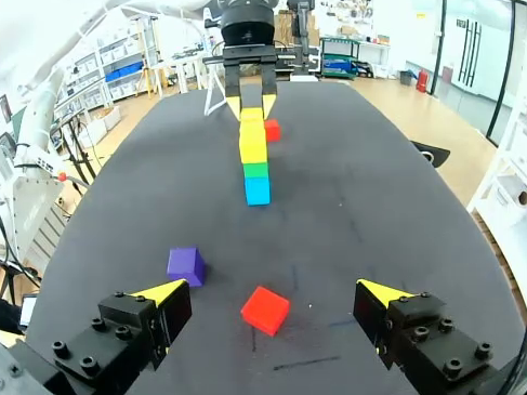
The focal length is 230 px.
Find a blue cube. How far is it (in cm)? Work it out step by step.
Position in the image: (258, 194)
Edges: (256, 178), (258, 205)
Size in pixels = √((258 − 256)² + (205 − 178)²) = 27 px
Real size ≈ 3.6 cm
Depth = focal length × real size / size in pixels = 230 × 3.6 / 27 = 30.7 cm
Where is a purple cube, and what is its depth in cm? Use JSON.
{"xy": [185, 264], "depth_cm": 20.2}
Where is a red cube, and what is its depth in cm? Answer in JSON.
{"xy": [265, 311], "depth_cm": 17.2}
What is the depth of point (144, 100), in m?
3.414
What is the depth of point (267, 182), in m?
0.284
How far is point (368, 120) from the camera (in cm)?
49.6
